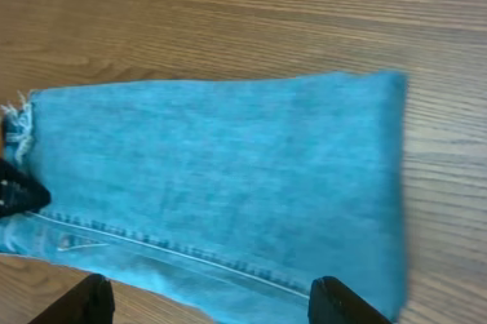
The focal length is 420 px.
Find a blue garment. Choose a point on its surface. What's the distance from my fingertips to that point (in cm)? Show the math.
Where the fingertips would meet: at (208, 298), depth ≈ 9.5 cm
Blue garment: at (220, 182), depth ≈ 44.1 cm
Forward = object depth - fingertip depth = 44.1 - 9.5 = 34.6 cm
Right of the fingertips ≈ 1.2 cm
Down from the fingertips ≈ 0.6 cm
Straight-line distance = √(forward² + right² + down²) = √(34.6² + 1.2² + 0.6²) = 34.6 cm
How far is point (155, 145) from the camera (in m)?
0.48
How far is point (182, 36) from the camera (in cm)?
49.1
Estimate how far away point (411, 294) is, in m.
0.36
